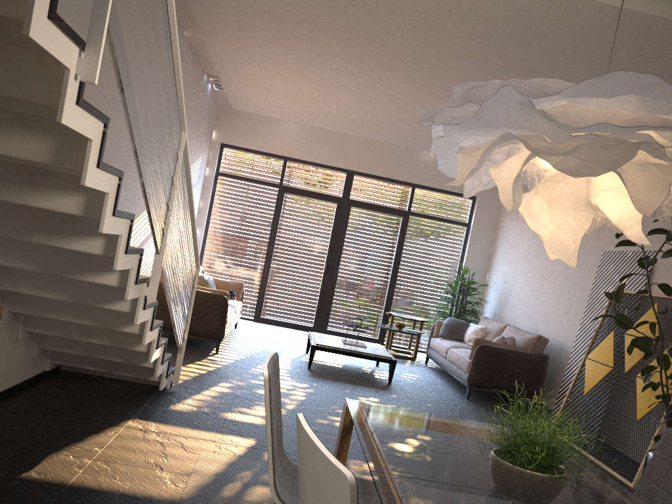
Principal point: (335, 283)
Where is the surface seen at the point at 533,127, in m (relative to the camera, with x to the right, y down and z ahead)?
(0.51, -0.40, 1.49)

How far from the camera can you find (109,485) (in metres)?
2.91

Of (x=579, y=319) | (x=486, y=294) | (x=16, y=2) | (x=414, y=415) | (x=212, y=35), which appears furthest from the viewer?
(x=486, y=294)

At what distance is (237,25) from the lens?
5756 millimetres

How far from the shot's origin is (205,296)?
6.62 m

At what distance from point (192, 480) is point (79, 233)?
143 centimetres

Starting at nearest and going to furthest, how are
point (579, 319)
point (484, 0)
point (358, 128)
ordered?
point (484, 0) < point (579, 319) < point (358, 128)

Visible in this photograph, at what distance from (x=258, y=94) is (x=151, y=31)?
6096 mm

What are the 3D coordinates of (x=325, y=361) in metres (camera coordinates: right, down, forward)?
(-0.14, 1.01, 7.62)

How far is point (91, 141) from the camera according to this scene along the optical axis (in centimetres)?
215

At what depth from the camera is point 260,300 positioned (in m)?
10.1

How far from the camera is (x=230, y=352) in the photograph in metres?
6.93

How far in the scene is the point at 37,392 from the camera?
4122mm

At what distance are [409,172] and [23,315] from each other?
7387mm

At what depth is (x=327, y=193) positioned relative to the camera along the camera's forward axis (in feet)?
33.4

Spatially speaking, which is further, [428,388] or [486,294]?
[486,294]

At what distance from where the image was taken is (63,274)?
3.07m

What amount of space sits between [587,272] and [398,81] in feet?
10.3

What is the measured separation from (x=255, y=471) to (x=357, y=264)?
704 cm

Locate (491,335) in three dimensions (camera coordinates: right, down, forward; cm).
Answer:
(221, 72, 823)

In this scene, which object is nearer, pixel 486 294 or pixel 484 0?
pixel 484 0

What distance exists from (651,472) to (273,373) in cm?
161
